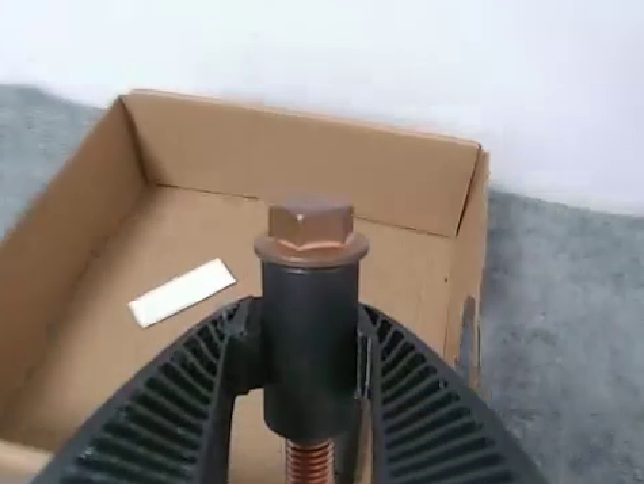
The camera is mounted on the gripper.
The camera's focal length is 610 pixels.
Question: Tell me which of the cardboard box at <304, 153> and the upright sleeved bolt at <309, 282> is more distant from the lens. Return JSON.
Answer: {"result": "cardboard box"}

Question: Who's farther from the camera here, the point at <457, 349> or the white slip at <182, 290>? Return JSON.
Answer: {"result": "white slip at <182, 290>"}

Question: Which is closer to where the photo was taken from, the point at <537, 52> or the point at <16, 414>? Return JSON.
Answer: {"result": "point at <16, 414>"}

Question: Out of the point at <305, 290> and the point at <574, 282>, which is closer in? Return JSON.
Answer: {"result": "point at <305, 290>"}

